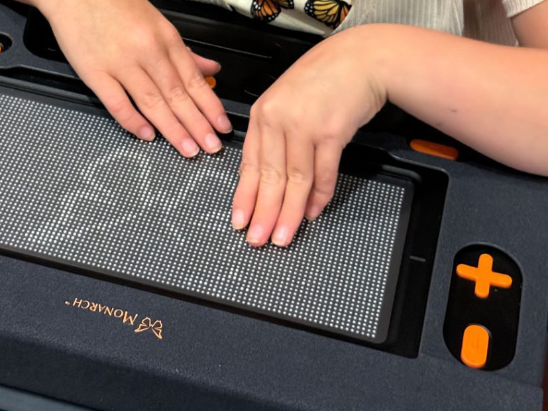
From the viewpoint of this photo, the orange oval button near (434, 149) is 55 centimeters away.
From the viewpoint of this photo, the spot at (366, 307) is 50 centimeters away.
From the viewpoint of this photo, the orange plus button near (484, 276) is 50 centimeters away.
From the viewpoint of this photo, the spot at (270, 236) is 51 centimeters away.
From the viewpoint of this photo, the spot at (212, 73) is 58 centimeters away.
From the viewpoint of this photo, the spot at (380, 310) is 50 centimeters away.
